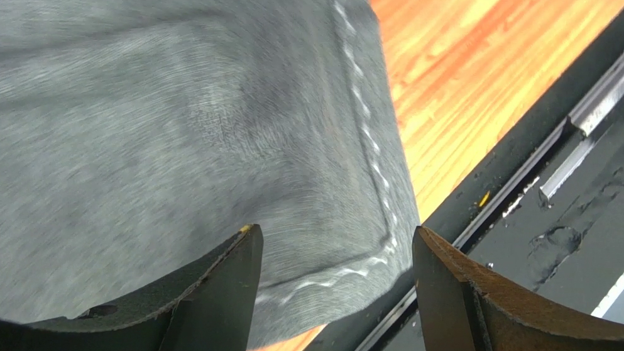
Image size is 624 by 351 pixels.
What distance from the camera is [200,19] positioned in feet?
0.694

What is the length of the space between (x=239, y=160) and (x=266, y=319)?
92 millimetres

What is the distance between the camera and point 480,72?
0.258 meters

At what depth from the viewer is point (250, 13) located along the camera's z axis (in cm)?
21.8

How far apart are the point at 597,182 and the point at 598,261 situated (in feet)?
0.199

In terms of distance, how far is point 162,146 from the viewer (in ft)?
0.694

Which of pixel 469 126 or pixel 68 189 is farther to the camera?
pixel 469 126

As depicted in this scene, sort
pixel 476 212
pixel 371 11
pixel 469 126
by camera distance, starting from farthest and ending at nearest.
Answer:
pixel 476 212
pixel 469 126
pixel 371 11

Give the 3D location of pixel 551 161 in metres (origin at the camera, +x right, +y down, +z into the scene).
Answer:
(0.170, -0.010, 0.278)

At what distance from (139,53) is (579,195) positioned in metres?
0.300

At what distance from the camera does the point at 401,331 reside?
25.7 cm

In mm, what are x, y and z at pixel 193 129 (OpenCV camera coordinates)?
(-60, -24, 215)

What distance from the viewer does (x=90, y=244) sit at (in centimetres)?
20.6

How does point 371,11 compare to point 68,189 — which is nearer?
point 68,189

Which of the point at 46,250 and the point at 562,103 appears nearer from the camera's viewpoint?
the point at 46,250

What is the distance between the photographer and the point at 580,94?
0.961ft

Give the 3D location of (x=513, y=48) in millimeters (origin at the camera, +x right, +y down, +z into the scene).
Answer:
(134, -84, 264)

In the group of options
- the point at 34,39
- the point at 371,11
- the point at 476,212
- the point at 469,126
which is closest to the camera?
the point at 34,39

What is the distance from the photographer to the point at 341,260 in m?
0.242

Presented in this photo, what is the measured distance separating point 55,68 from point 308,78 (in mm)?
121

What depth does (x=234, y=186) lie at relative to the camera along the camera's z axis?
0.223 m

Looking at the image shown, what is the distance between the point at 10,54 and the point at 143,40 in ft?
0.183
